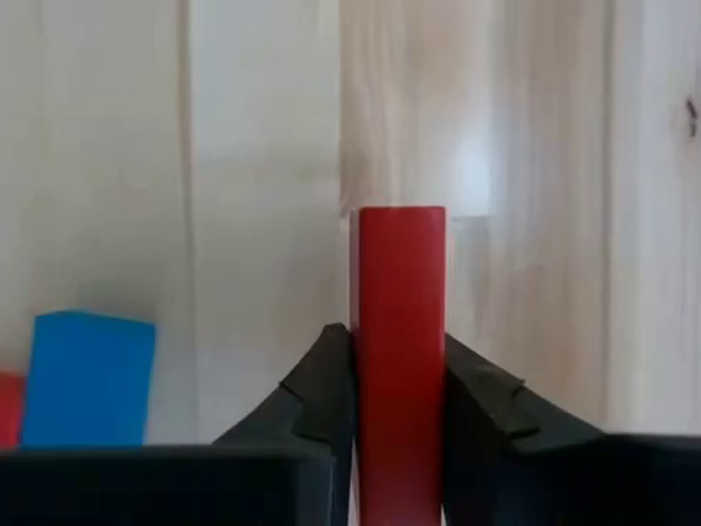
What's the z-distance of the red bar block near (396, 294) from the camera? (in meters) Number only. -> 0.083
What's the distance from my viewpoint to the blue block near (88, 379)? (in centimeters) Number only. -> 13.0
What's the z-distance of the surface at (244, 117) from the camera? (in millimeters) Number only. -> 142
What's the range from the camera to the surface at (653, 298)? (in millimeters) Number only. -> 143
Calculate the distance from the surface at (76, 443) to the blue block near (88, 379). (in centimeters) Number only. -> 1.8
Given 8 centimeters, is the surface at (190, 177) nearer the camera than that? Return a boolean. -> false
